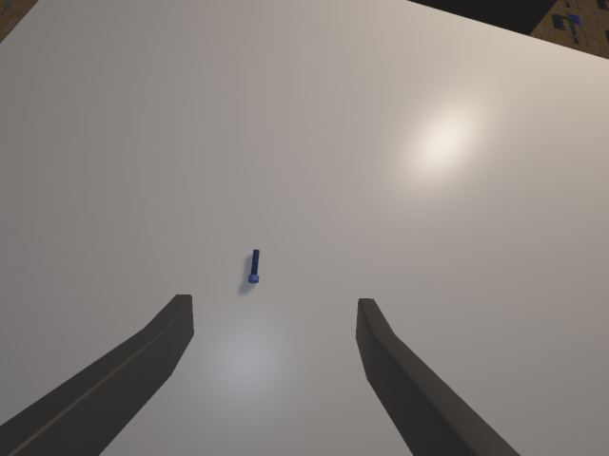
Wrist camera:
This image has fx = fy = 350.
For the fingers to line up with the bolt, the hand should shift 1.6 cm to the left.
You point straight at the point at <11, 234> after moving 15.0 cm to the left and 2.4 cm up.
The lateral shift required before the jaws line up with the point at <103, 295> is 9.6 cm to the left.
The point at <415, 268> is positioned to the gripper's right.
The remaining forward travel before the fingers are even with the bolt is 5.4 cm.
Projected onto the approach axis, the distance from the fingertips to the point at <415, 268> comes to 7.3 cm.
